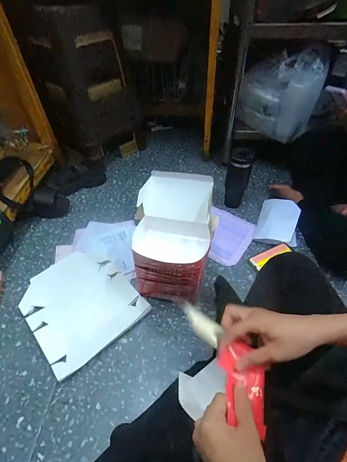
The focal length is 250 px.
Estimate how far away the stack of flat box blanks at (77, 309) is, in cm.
77.2
